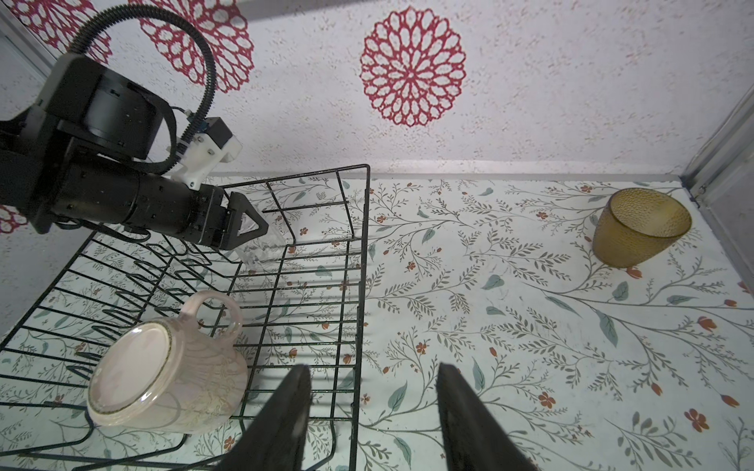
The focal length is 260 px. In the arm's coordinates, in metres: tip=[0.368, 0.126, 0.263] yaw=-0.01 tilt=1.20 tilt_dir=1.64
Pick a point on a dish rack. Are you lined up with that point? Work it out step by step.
Dish rack: pixel (318, 331)
Spot straight below the gripper: (419, 443)
Error right in the picture ≈ -0.127 m
Error up in the picture ≈ 0.122 m
Picture right, in the arm's axes = (cos(yaw), sin(yaw)) = (cos(-0.01), sin(-0.01)) = (1.000, -0.010)
Picture up, in the arm's axes = (-sin(yaw), cos(yaw)) = (0.010, 1.000)
Move = error right * picture right + error up * picture up = -0.127 * (1.000, -0.010) + 0.122 * (0.010, 1.000) = (-0.126, 0.123) m
Goal = tip + move = (0.368, 0.126) + (-0.126, 0.123) = (0.242, 0.249) m
Distance to move = sqrt((-0.126)^2 + 0.123^2) = 0.176 m
Lined up (within 0.02 m)? 0.176 >= 0.02, so no
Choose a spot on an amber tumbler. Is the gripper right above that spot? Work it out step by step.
Amber tumbler: pixel (645, 219)
Spot straight below the gripper: (419, 443)
Error right in the picture ≈ 0.314 m
Error up in the picture ≈ 0.201 m
Picture right, in the arm's axes = (cos(yaw), sin(yaw)) = (cos(-0.01), sin(-0.01)) = (1.000, -0.010)
Picture up, in the arm's axes = (-sin(yaw), cos(yaw)) = (0.010, 1.000)
Move = error right * picture right + error up * picture up = 0.314 * (1.000, -0.010) + 0.201 * (0.010, 1.000) = (0.316, 0.198) m
Goal = tip + move = (0.368, 0.126) + (0.316, 0.198) = (0.684, 0.324) m
Distance to move = sqrt(0.316^2 + 0.198^2) = 0.373 m
Lined up (within 0.02 m)? 0.373 >= 0.02, so no
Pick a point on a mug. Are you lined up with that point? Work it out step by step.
Mug: pixel (171, 375)
Spot straight below the gripper: (419, 443)
Error right in the picture ≈ -0.199 m
Error up in the picture ≈ 0.039 m
Picture right, in the arm's axes = (cos(yaw), sin(yaw)) = (cos(-0.01), sin(-0.01)) = (1.000, -0.010)
Picture up, in the arm's axes = (-sin(yaw), cos(yaw)) = (0.010, 1.000)
Move = error right * picture right + error up * picture up = -0.199 * (1.000, -0.010) + 0.039 * (0.010, 1.000) = (-0.199, 0.041) m
Goal = tip + move = (0.368, 0.126) + (-0.199, 0.041) = (0.169, 0.167) m
Distance to move = sqrt((-0.199)^2 + 0.041^2) = 0.203 m
Lined up (within 0.02 m)? 0.203 >= 0.02, so no
